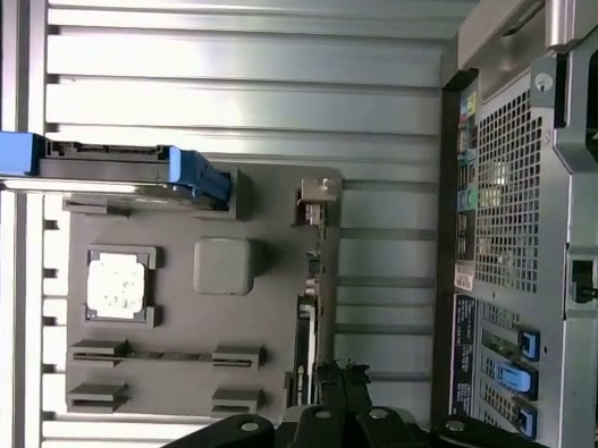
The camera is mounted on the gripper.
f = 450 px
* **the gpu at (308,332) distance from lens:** 285 millimetres.
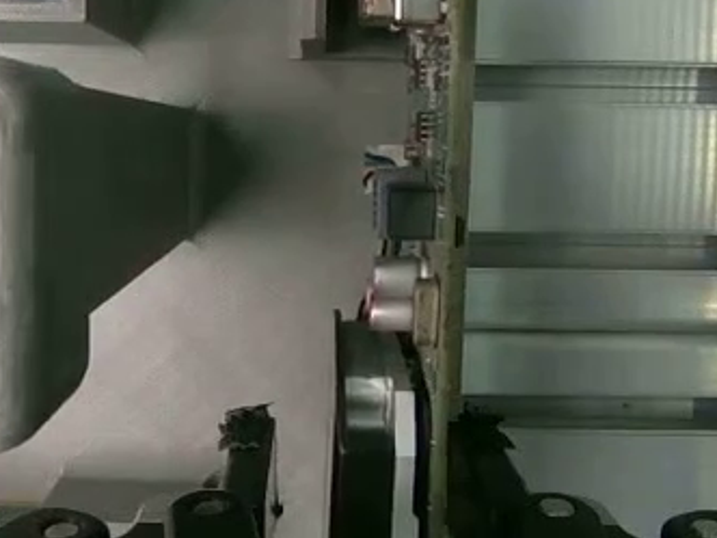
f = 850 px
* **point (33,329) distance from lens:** 60 millimetres.
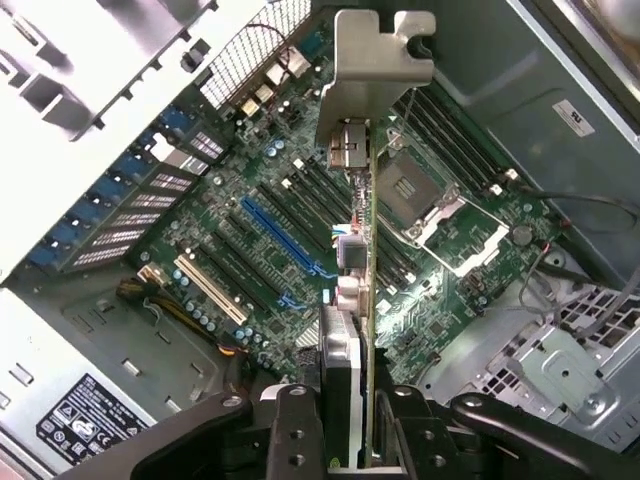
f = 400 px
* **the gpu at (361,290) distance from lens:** 139 millimetres.
